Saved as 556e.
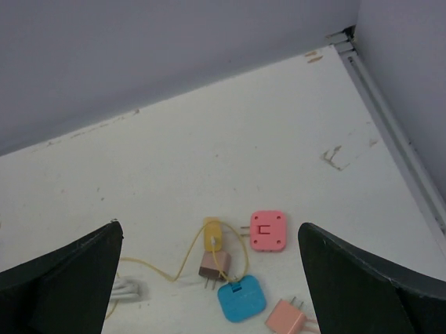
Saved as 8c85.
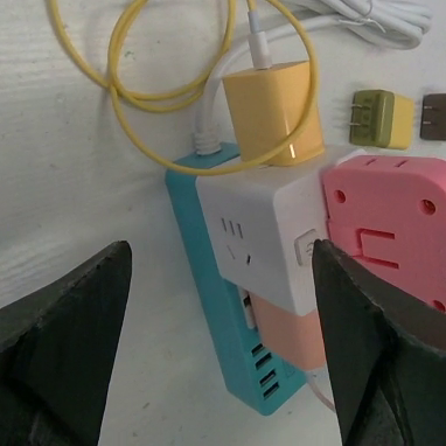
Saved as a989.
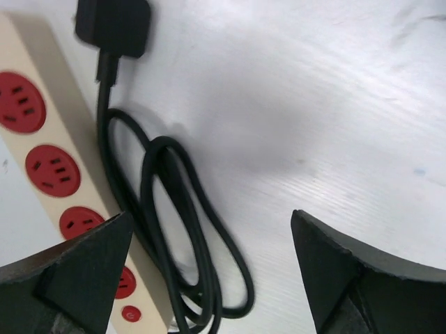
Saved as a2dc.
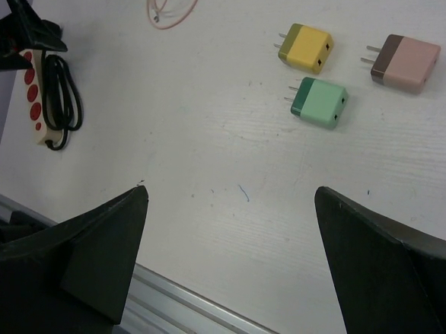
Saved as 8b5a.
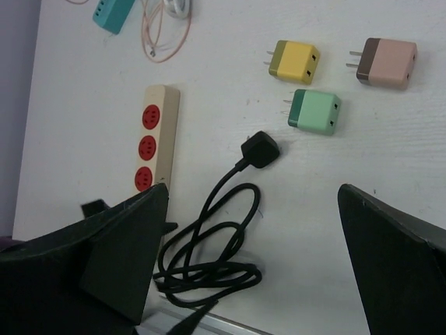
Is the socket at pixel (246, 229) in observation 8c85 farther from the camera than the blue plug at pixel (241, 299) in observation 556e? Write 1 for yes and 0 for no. 0
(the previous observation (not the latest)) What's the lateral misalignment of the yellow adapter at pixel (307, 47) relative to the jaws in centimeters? right by 7.8 centimeters
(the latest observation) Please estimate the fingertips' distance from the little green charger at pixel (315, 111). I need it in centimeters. 18.3 centimeters
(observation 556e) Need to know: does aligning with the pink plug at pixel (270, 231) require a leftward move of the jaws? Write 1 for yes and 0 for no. 0
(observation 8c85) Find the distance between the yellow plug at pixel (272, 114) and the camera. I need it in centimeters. 18.9 centimeters
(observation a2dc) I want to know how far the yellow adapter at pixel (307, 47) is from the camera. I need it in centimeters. 30.9 centimeters
